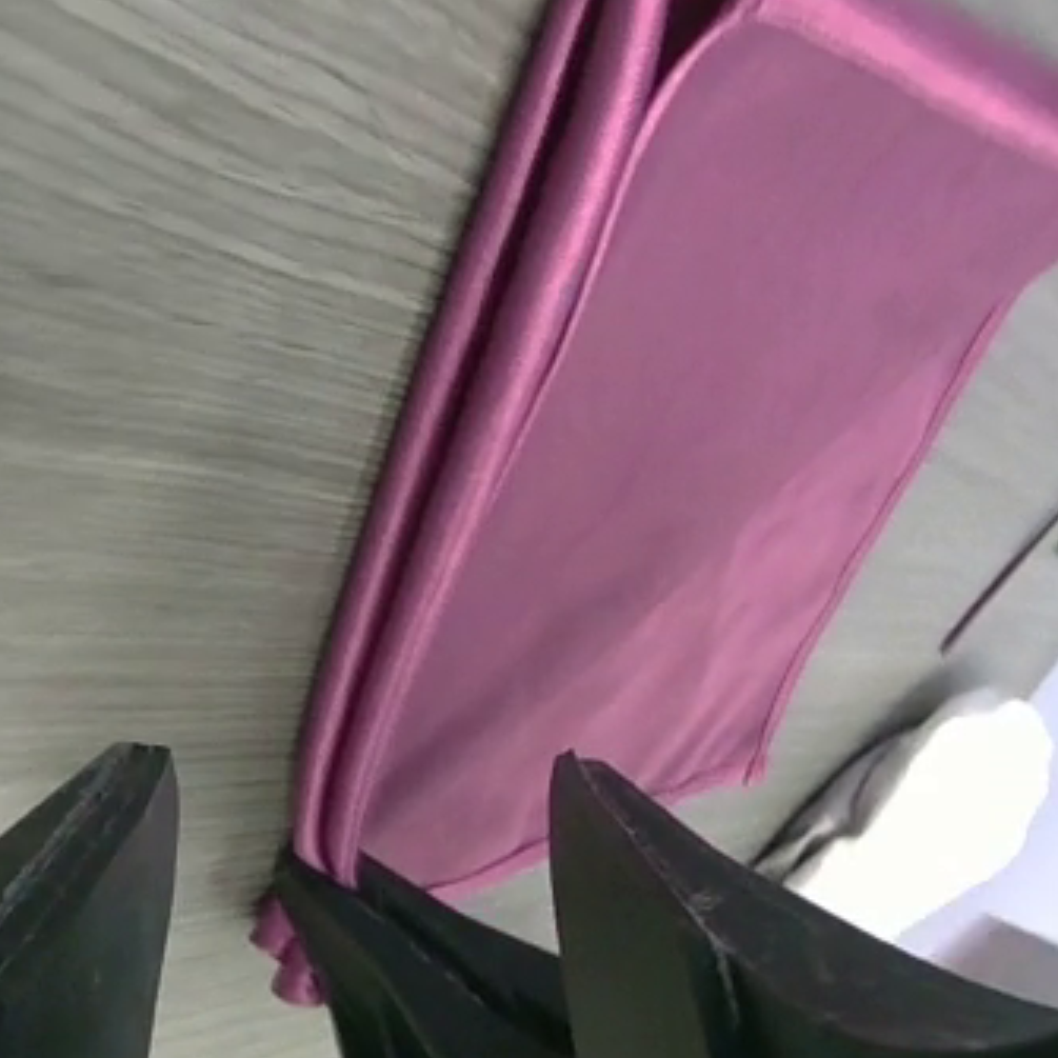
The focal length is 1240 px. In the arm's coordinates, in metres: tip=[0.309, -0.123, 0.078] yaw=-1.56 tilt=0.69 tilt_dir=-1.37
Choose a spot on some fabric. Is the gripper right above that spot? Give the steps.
Fabric: at (778, 191)
Spot straight below the gripper: (78, 494)
Gap right in the picture ≈ 0.154 m
Gap up in the picture ≈ 0.007 m
Picture right, in the arm's axes = (cos(yaw), sin(yaw)) = (cos(-1.56), sin(-1.56)) = (0.011, -1.000)
Picture up, in the arm's axes = (-sin(yaw), cos(yaw)) = (1.000, 0.011)
Move = gap right * picture right + gap up * picture up = 0.154 * (0.011, -1.000) + 0.007 * (1.000, 0.011) = (0.009, -0.154) m
Goal = tip + move = (0.309, -0.123) + (0.009, -0.154) = (0.318, -0.277) m
Distance to move = sqrt(0.009^2 + (-0.154)^2) = 0.154 m
Lined up (within 0.02 m)? 0.154 >= 0.02, so no
